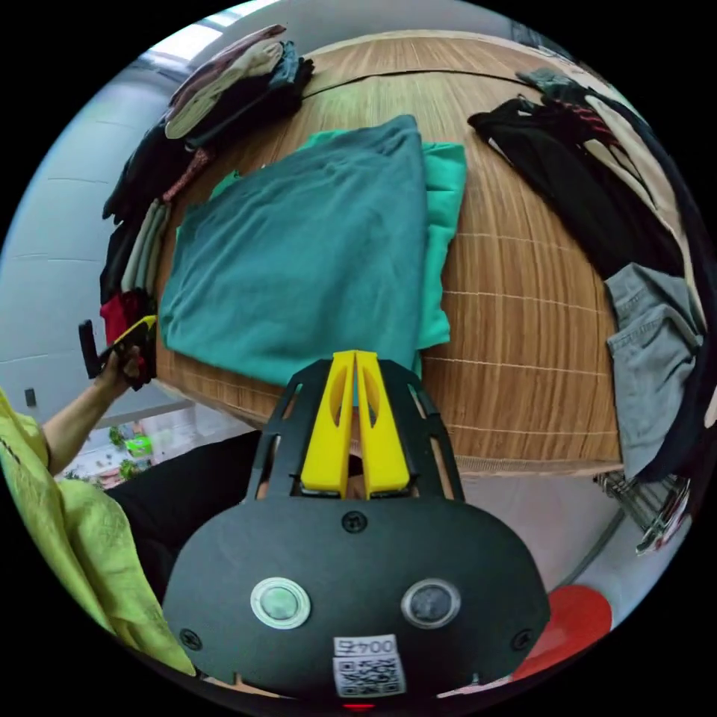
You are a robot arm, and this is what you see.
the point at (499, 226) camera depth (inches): 6.4
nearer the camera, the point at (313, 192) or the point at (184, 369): point at (313, 192)
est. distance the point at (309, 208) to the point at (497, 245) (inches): 9.1
